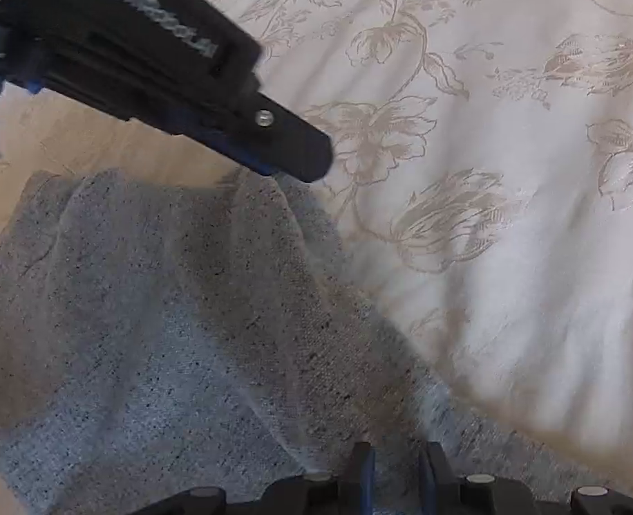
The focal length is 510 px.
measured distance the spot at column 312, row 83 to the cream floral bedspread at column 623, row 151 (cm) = 20.8
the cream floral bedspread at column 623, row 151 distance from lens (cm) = 20.4
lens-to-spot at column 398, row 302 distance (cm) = 21.4
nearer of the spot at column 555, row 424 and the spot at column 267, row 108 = spot at column 267, row 108
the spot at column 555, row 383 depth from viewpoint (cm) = 16.7
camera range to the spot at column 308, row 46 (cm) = 37.2
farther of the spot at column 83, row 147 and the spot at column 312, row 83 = spot at column 83, row 147
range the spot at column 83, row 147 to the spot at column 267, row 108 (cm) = 41.4
